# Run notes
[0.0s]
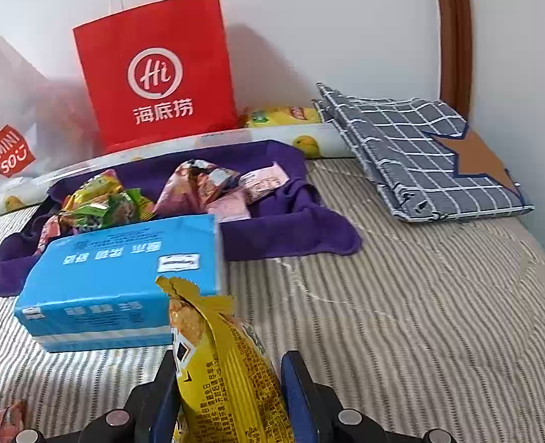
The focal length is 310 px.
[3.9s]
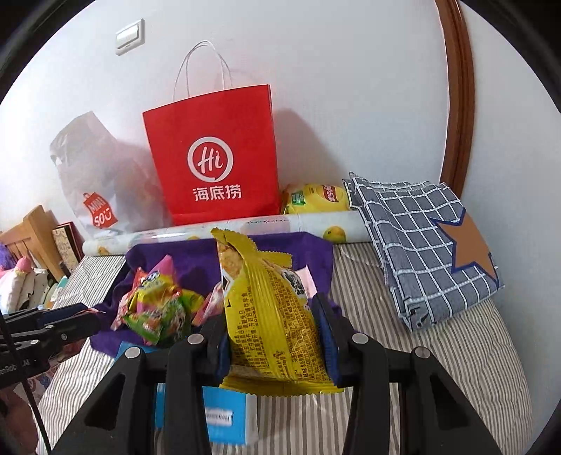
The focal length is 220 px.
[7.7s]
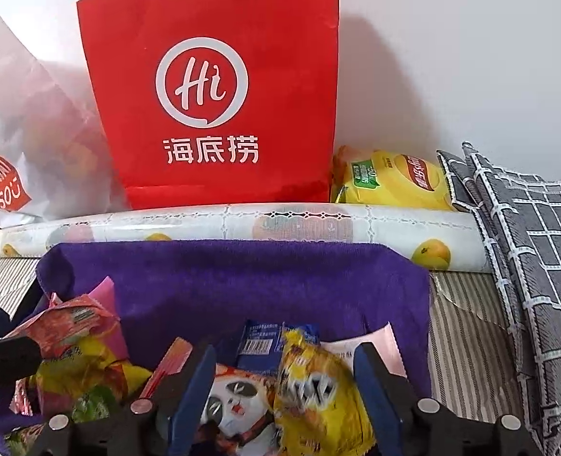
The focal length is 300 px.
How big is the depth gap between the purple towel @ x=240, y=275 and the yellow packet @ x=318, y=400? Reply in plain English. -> About 129 mm.
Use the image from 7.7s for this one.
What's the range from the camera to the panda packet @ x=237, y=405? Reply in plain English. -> It's about 121 mm away.
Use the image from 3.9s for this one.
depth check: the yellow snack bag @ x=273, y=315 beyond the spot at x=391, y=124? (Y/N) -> N.
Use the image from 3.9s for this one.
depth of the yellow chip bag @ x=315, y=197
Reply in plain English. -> I'd say 427 mm.
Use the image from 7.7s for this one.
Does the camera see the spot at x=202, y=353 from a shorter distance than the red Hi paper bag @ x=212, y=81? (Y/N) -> Y.
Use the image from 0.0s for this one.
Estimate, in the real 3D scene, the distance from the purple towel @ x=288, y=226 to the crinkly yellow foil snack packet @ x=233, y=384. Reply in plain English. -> I get 191 mm.
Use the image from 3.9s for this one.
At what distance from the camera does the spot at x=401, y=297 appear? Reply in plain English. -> Roughly 255 mm from the viewpoint.
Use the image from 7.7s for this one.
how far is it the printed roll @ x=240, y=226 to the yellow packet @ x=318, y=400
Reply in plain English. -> Around 161 mm.
